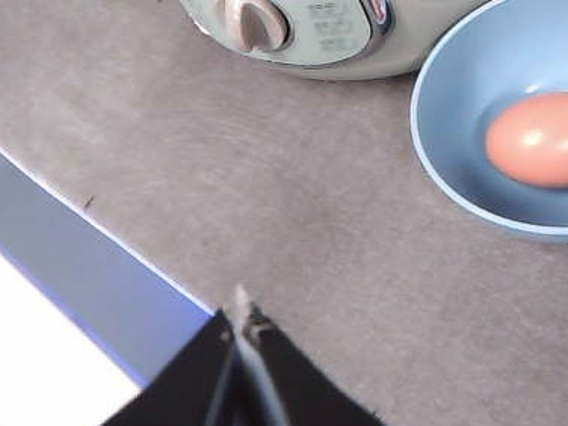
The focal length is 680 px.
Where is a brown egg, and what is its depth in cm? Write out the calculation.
Location: (559, 141)
Edges: (558, 92), (558, 188)
Size in the image = 188 - 92 = 96 px
Real size ~ 4.2 cm
Depth = focal length * real size / size in the image = 680 * 4.2 / 96 = 29.8 cm
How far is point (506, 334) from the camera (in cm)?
30.3
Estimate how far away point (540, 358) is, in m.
0.29
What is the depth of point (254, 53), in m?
0.35
